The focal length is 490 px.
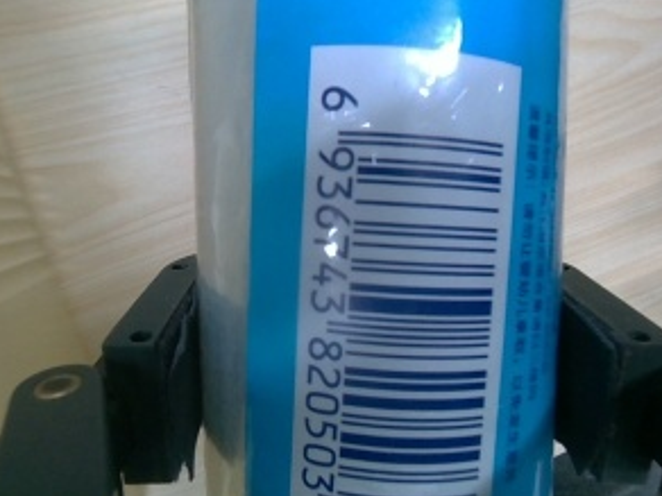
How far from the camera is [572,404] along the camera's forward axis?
0.080 metres

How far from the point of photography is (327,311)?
64 mm

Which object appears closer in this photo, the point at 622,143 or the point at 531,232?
the point at 531,232

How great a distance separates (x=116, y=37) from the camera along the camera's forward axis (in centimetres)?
23.4

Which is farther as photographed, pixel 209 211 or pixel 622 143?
pixel 622 143

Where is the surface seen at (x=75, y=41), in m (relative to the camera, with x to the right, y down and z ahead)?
(-0.121, -0.098, 0.230)

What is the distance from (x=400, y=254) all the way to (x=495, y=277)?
0.047ft

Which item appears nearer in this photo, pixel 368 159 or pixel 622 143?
pixel 368 159

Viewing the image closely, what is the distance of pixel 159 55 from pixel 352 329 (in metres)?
0.223

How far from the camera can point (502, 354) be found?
68 mm

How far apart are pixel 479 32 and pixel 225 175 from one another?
0.126 feet

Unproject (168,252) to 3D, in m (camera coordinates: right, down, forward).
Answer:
(-0.084, 0.002, 0.251)

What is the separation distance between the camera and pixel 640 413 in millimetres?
72

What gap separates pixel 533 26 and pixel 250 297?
0.174ft

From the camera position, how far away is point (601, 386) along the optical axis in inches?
2.87

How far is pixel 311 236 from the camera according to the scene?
6.4 cm

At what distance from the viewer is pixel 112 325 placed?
24.9cm
